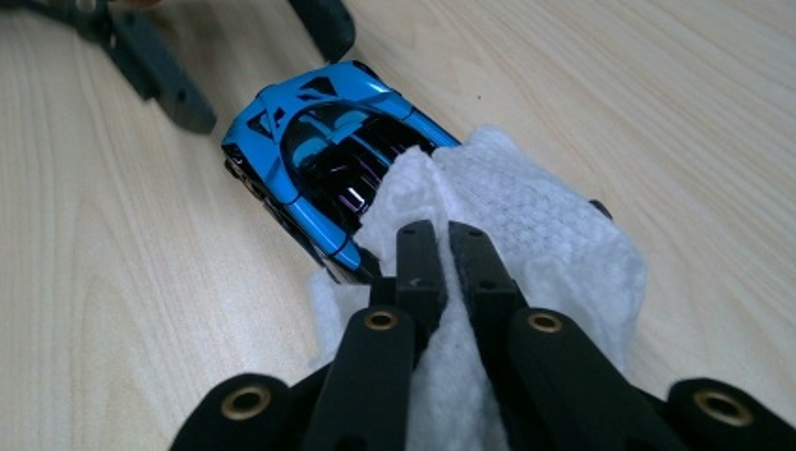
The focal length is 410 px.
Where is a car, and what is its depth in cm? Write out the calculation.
Pixel: (327, 126)
Endpoints: (283, 227), (394, 90)
Apparent size = sqrt((394 - 283)**2 + (227 - 90)**2) = 176 px
Actual size ~ 6.9 cm
Depth = focal length * actual size / apparent size = 410 * 6.9 / 176 = 16.1 cm
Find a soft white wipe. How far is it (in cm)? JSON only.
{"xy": [573, 262], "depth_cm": 10.1}
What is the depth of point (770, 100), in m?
0.184
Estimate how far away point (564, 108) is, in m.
0.186
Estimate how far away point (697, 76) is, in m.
0.194
